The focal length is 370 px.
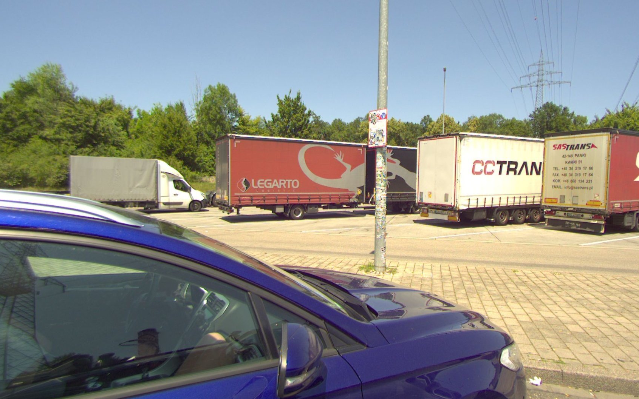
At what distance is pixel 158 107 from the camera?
45.6 m

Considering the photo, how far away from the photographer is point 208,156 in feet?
135

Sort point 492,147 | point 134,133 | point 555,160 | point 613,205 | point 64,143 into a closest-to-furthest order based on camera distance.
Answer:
point 613,205 → point 555,160 → point 492,147 → point 64,143 → point 134,133

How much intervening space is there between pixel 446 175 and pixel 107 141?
35.4 meters

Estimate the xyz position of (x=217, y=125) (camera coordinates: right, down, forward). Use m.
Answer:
(-11.06, -7.65, 40.58)

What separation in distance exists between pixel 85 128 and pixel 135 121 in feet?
26.1

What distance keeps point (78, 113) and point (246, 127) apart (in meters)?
16.3

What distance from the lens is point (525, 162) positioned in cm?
1784

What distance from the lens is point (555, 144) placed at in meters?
15.4

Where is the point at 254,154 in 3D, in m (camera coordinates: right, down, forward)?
(-3.09, -2.06, 17.98)

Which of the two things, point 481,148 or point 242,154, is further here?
point 242,154

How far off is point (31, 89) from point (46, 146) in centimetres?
1447

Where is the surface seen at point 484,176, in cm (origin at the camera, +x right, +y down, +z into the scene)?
(739, -100, 1645)

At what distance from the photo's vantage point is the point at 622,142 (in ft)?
47.2

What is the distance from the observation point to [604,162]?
45.3 feet

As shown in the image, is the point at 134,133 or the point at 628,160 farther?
the point at 134,133

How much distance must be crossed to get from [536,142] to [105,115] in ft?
132

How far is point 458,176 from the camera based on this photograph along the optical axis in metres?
15.8

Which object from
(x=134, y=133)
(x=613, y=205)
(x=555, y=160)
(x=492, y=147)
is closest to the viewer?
(x=613, y=205)

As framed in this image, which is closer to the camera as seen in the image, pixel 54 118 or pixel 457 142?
pixel 457 142

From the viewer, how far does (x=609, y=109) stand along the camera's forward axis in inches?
1494

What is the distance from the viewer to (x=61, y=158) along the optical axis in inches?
1176

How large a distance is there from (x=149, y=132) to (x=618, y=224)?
4146cm
